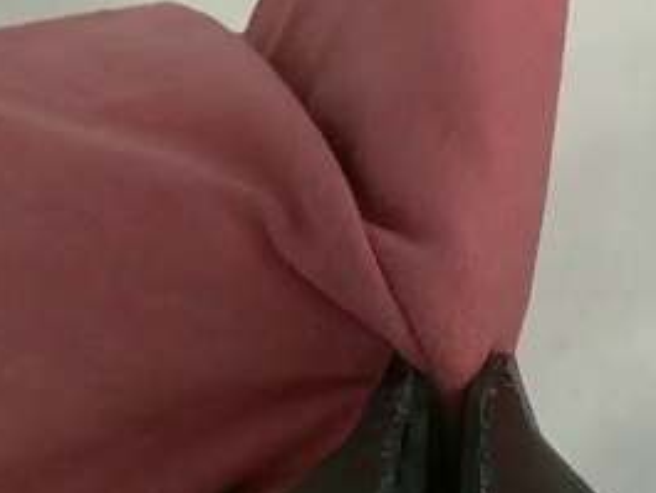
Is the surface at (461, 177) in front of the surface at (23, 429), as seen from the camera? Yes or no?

yes

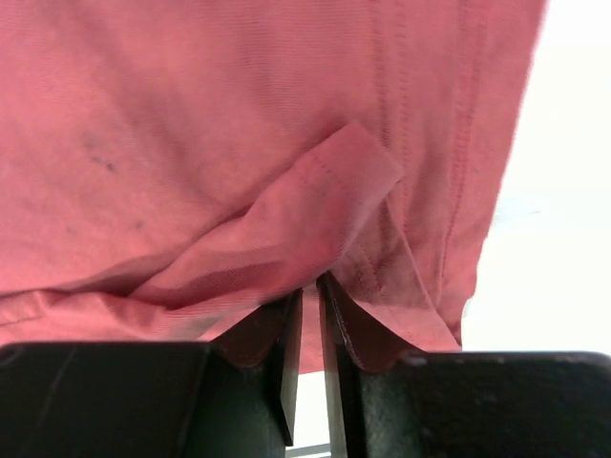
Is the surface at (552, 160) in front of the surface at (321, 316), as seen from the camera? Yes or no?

yes

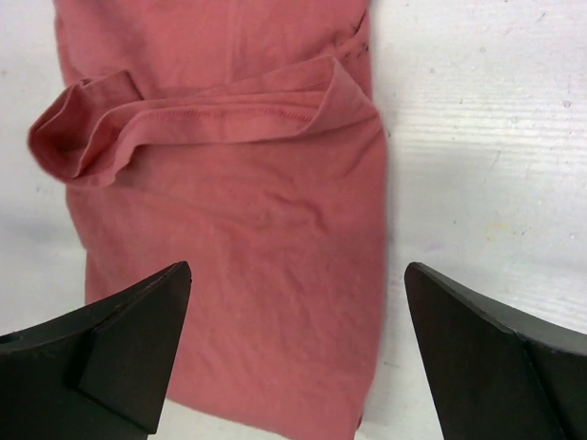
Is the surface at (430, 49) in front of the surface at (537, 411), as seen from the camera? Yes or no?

no

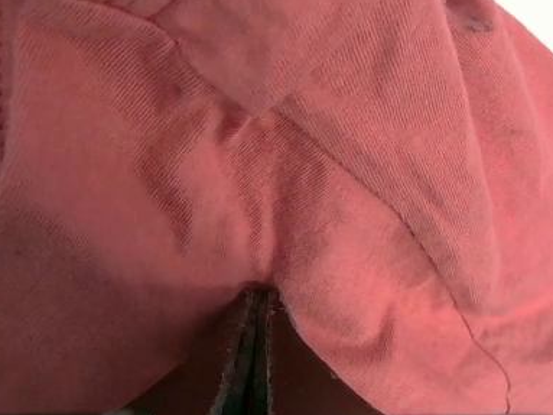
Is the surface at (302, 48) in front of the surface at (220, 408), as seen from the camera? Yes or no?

no

